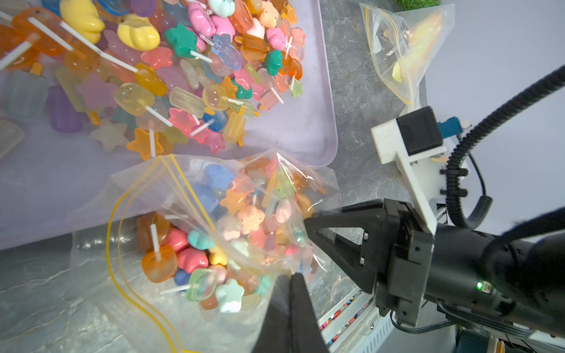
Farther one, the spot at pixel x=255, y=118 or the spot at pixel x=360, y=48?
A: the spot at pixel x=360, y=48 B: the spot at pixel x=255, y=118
A: the spot at pixel x=360, y=48
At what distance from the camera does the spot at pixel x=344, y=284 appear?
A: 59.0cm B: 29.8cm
B: 29.8cm
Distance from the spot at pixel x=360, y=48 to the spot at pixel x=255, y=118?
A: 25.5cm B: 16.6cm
A: 25.5cm
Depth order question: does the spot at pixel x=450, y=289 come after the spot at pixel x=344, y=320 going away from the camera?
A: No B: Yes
A: No
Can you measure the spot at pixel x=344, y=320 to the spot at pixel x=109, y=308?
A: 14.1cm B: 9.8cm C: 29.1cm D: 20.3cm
C: 29.1cm
